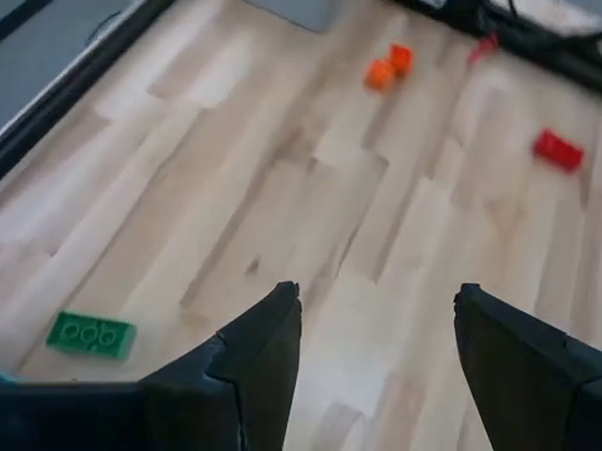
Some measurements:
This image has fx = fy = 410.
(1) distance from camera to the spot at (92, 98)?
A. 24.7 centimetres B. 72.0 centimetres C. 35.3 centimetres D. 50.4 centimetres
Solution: D
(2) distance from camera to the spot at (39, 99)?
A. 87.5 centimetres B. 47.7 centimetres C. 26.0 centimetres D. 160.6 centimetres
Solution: B
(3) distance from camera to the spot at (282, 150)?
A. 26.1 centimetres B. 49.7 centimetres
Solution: B
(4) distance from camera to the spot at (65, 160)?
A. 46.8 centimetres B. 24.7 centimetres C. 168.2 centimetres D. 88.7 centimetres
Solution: A
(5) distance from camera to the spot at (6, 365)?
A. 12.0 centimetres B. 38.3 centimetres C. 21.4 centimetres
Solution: B
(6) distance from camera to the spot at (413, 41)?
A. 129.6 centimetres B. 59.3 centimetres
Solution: B
